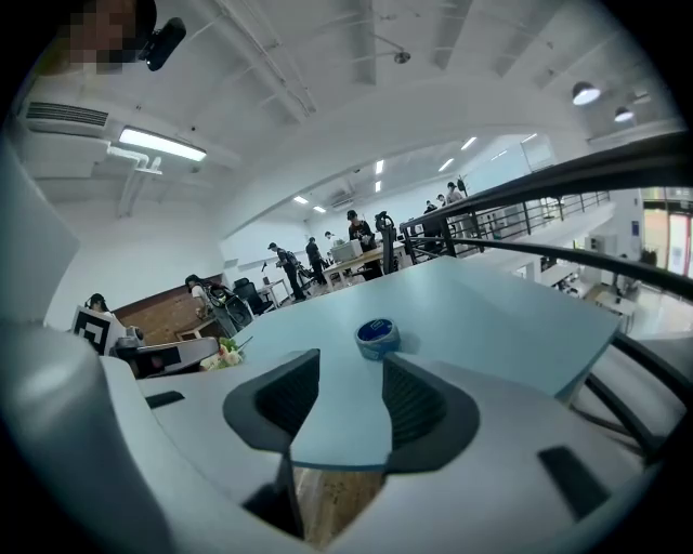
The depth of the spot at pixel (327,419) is 19.5 cm.
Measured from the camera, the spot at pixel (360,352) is 33.5 cm away.
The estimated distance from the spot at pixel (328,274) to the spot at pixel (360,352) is 195.8 cm.
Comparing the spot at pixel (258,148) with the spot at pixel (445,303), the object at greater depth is the spot at pixel (258,148).
